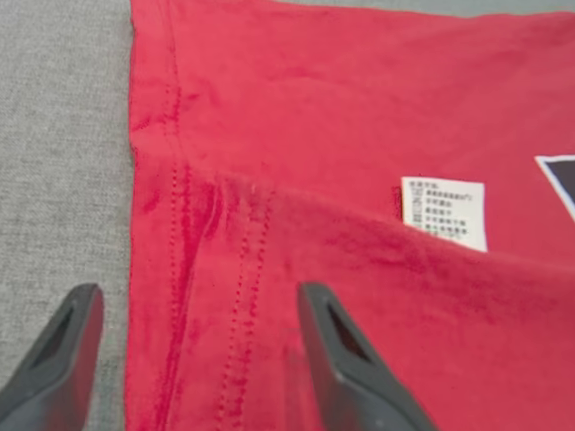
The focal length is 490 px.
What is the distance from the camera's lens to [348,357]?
0.276 ft

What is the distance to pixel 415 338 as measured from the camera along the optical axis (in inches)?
5.23

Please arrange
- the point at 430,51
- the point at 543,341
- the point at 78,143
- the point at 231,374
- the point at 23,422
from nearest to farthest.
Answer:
1. the point at 23,422
2. the point at 231,374
3. the point at 543,341
4. the point at 78,143
5. the point at 430,51

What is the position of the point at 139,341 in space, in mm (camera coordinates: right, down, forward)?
(-37, 31, 117)

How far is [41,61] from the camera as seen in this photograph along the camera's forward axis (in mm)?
189

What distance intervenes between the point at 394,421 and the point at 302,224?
80mm

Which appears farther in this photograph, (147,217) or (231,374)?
(147,217)

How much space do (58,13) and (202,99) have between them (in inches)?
3.73

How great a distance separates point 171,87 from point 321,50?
75 mm

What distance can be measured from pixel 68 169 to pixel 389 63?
0.144 m

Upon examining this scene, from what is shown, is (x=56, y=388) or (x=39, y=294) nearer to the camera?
(x=56, y=388)

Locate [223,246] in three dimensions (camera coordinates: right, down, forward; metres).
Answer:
(-0.018, 0.009, 0.136)

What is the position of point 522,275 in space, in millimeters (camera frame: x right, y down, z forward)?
(66, 17, 148)

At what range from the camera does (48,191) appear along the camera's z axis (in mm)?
144

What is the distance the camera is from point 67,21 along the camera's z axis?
0.214 metres

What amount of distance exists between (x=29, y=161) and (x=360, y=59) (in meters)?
0.144

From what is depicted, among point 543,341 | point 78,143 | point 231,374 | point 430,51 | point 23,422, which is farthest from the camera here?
point 430,51

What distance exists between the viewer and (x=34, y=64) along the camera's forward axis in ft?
0.615

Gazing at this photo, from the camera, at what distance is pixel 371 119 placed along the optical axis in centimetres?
19.6

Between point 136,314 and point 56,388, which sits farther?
point 136,314

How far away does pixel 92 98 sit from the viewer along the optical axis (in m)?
0.178

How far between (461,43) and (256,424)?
20.5cm

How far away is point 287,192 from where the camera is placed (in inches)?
5.99
